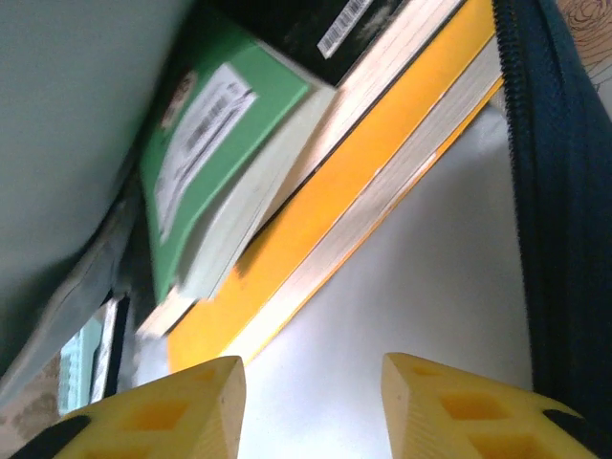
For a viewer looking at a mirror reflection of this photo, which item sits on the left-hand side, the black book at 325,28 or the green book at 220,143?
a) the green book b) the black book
b
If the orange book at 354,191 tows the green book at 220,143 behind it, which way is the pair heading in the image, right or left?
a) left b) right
b
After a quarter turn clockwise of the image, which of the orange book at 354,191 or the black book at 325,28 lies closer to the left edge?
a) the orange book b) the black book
a
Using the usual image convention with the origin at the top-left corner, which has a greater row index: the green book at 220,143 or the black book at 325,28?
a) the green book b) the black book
a
